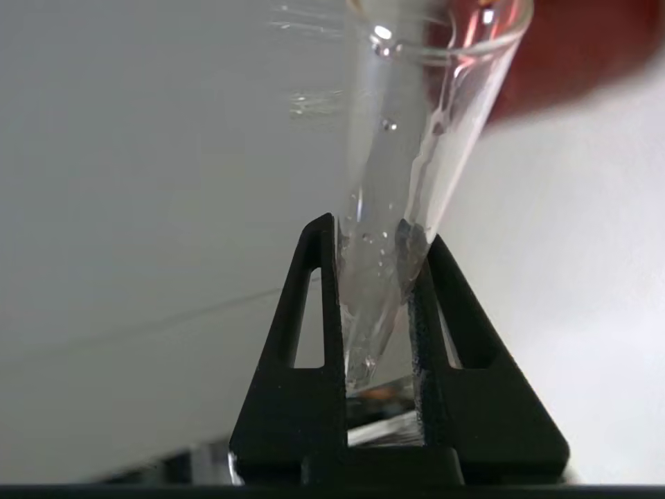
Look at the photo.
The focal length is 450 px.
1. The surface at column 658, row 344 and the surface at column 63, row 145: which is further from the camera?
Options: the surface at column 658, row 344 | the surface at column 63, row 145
the surface at column 63, row 145
